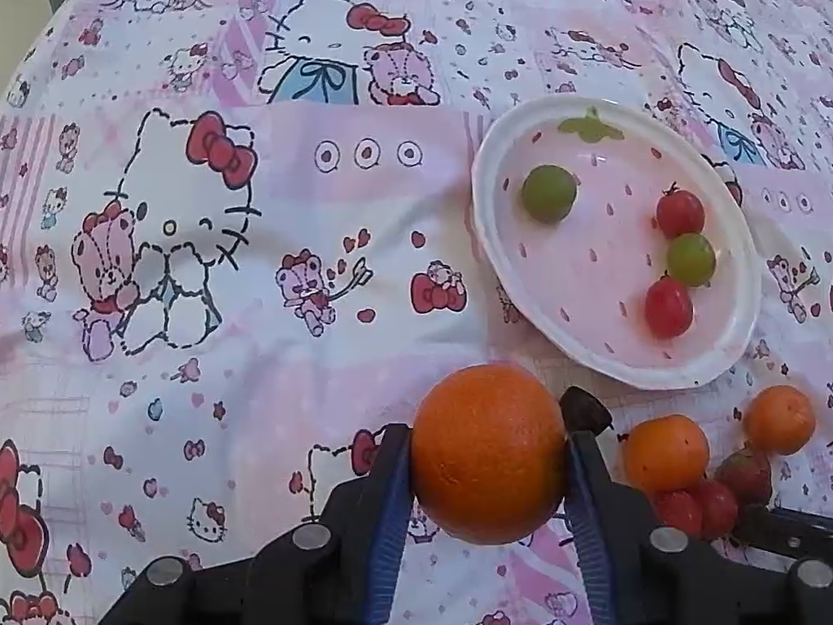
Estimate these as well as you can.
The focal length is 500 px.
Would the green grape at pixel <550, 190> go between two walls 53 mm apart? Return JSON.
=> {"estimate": true}
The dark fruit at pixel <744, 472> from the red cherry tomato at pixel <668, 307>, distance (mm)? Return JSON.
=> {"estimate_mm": 103}
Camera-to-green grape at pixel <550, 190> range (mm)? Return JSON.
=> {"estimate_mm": 270}
